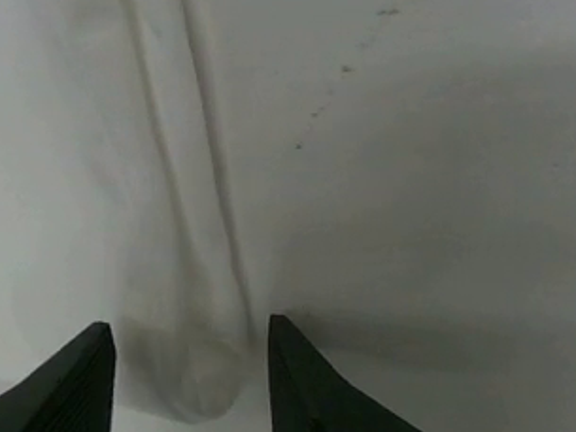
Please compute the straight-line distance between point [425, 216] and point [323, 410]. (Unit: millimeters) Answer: 48
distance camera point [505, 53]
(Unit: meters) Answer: 0.118
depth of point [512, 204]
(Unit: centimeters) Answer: 12.4
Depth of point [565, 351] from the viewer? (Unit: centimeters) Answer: 12.6
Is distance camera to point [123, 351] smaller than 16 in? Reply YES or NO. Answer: YES
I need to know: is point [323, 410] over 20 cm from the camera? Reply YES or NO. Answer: NO
